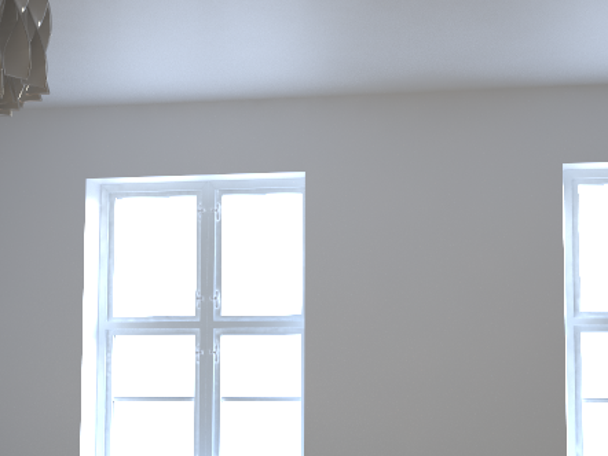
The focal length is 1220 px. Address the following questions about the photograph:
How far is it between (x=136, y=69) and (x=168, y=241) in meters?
1.22

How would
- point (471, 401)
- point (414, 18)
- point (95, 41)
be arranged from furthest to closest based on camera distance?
point (471, 401), point (95, 41), point (414, 18)

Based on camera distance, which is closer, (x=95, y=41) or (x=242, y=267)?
(x=95, y=41)

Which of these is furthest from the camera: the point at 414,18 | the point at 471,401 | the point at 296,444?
the point at 296,444

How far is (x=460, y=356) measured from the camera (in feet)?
19.7

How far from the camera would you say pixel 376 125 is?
20.5 ft

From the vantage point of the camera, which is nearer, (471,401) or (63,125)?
(471,401)

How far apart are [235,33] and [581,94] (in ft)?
6.13

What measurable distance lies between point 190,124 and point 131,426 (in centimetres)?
166

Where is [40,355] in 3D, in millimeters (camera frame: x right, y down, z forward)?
(-1393, 676, 6530)

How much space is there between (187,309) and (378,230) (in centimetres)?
119

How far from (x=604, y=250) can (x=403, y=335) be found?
1.12 m

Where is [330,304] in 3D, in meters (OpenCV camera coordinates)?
(0.14, 0.39, 6.19)

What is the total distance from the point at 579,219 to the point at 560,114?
1.84 feet

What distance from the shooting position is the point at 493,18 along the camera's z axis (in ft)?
16.1

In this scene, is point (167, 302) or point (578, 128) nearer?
point (578, 128)

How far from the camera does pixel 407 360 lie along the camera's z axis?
19.9 feet

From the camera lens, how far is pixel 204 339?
6541 millimetres

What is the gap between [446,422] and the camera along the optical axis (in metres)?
5.98

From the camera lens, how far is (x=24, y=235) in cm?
663

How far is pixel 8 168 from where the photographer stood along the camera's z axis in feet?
22.0

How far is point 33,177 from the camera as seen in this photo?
21.8 feet

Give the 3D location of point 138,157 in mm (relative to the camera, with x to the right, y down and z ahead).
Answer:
(-875, -374, 6533)
